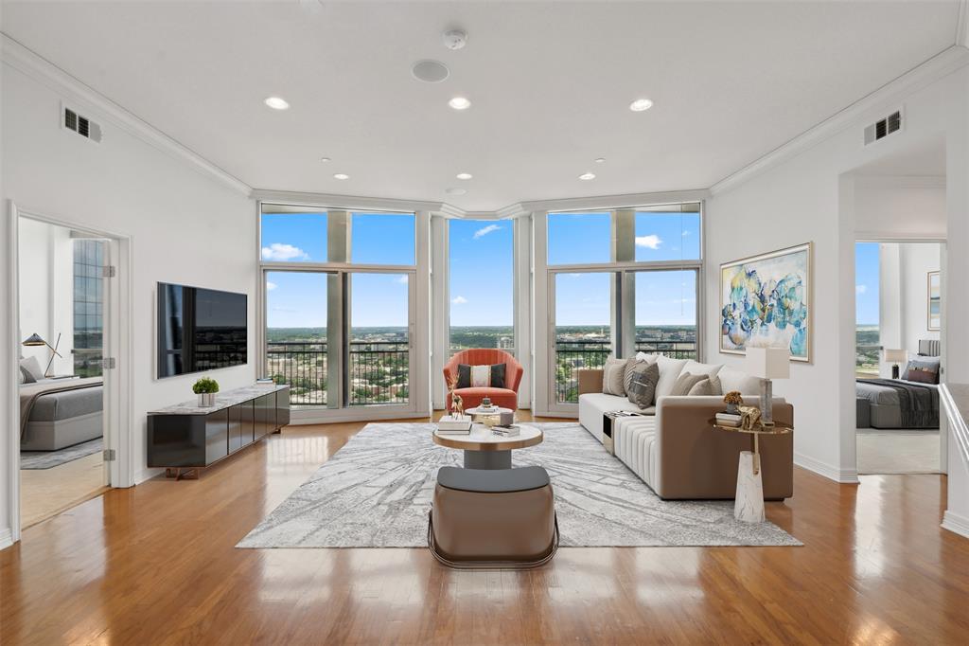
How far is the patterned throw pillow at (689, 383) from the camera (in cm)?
431.2
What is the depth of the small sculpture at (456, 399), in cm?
439.1
